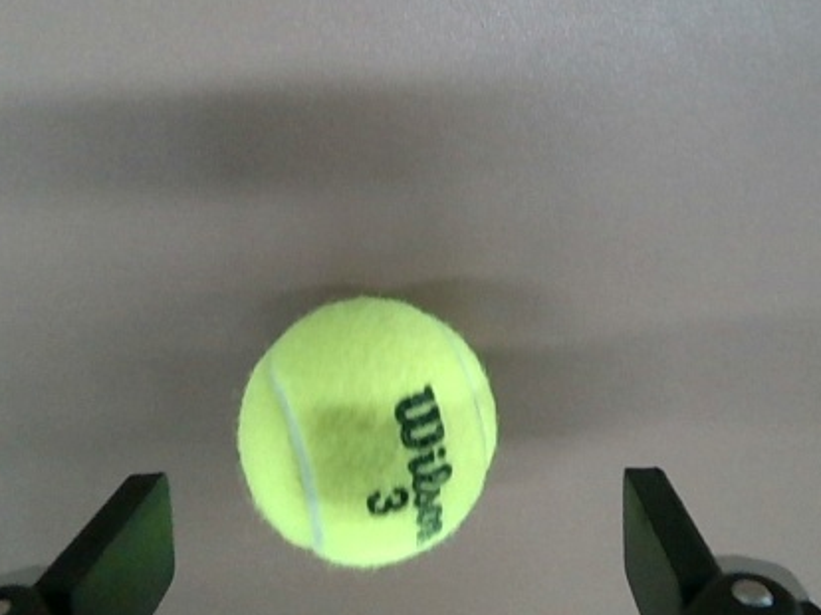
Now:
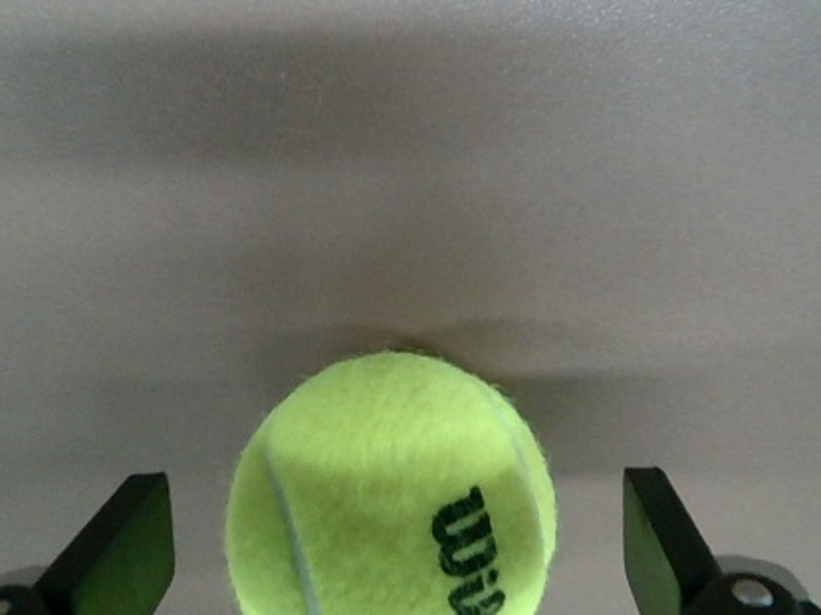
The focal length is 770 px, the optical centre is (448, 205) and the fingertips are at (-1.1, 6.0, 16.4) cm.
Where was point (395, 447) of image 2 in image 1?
[367, 356]
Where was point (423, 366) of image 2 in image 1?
[391, 304]
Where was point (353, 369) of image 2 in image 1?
[337, 308]
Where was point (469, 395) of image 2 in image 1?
[425, 324]
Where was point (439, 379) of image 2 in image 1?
[402, 313]
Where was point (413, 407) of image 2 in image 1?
[381, 329]
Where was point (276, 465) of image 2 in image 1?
[277, 372]
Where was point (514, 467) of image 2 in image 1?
[459, 373]
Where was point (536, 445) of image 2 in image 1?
[480, 365]
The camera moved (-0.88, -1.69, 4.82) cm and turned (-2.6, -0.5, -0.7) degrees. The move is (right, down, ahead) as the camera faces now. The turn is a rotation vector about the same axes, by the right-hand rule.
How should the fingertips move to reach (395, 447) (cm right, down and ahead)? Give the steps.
Same point in image 1: (367, 356)
Lens distortion: small
With the camera's turn undone = (367, 356) rotated by (2.6, 0.5, 0.7) degrees = (373, 319)
Shift in y = 319 − 447 = -128 px
Pixels from centre = 319 − 205 = 114 px
Depth = (focal length × move down − pixels from centre × move ahead) ÷ shift = (770 × (-1.69) − 114 × 4.82) ÷ (-128) = (-1301.3 − 549.48) ÷ (-128) = -1850.78 ÷ (-128) = 14.5 cm
Right of the camera = (x − centre x) × depth ÷ focal length = (395 − 448) × 14.5 ÷ 770 = -1.0 cm
Down from the camera = (y − centre y) × depth ÷ focal length = (447 − 205) × 14.5 ÷ 770 = 4.6 cm
Offset = (right, down, depth) − fingertips = (-1.0, 4.6, 14.5) − (-1.1, 6.0, 16.4) = (0.1, -1.4, -1.9) cm
Between the fingers? maybe
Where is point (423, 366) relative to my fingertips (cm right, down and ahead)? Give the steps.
Same point in image 1: (391, 304)
Lens distortion: small
With the camera's turn undone = (391, 304) rotated by (2.6, 0.5, 0.7) degrees = (397, 268)
Shift in y = 268 − 366 = -98 px
Pixels from centre = 268 − 205 = 63 px
Depth = (focal length × move down − pixels from centre × move ahead) ÷ shift = (770 × (-1.69) − 63 × 4.82) ÷ (-98) = (-1301.3 − 303.66) ÷ (-98) = -1604.96 ÷ (-98) = 16.4 cm
Right of the camera = (x − centre x) × depth ÷ focal length = (423 − 448) × 16.4 ÷ 770 = -0.5 cm
Down from the camera = (y − centre y) × depth ÷ focal length = (366 − 205) × 16.4 ÷ 770 = 3.4 cm
Offset = (right, down, depth) − fingertips = (-0.5, 3.4, 16.4) − (-1.1, 6.0, 16.4) = (0.6, -2.6, 0.0) cm
Between the fingers? no
